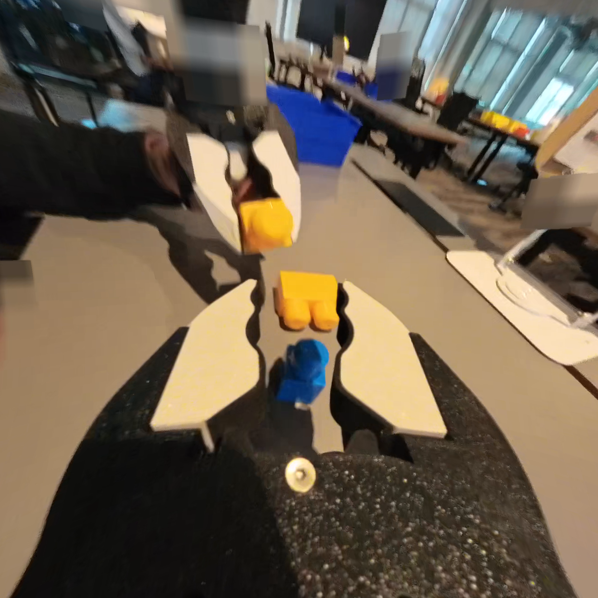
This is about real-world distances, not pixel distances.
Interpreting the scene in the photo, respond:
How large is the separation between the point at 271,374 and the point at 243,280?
12.0cm

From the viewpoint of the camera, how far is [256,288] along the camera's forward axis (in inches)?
4.65

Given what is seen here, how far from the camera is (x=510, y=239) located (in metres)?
2.843

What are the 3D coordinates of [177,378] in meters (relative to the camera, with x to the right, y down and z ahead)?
(-0.034, 0.023, 0.072)

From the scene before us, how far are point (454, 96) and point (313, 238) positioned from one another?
333.9cm

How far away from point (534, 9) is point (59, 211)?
27.542ft

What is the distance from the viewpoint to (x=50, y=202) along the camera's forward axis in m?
0.281

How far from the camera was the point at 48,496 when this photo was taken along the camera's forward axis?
0.141 meters

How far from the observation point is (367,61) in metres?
4.868

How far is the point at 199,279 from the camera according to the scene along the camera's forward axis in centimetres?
27.7

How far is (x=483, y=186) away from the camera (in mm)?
4225

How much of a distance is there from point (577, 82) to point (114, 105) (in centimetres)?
774.8

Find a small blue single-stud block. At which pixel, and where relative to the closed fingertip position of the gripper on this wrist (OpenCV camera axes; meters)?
[302,372], offset (0.003, 0.063, 0.035)

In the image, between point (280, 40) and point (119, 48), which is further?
point (280, 40)

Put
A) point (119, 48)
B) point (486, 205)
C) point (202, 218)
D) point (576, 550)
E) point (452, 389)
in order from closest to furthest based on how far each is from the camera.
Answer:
point (452, 389) < point (576, 550) < point (202, 218) < point (119, 48) < point (486, 205)

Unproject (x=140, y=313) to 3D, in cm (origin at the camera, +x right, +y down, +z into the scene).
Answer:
(-14.7, 1.3, 23.2)

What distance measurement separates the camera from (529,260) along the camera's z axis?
1667mm

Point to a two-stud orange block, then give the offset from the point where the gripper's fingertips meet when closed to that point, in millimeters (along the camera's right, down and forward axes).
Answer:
[307, 301], offset (9, 13, 110)

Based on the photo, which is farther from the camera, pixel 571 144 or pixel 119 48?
pixel 119 48
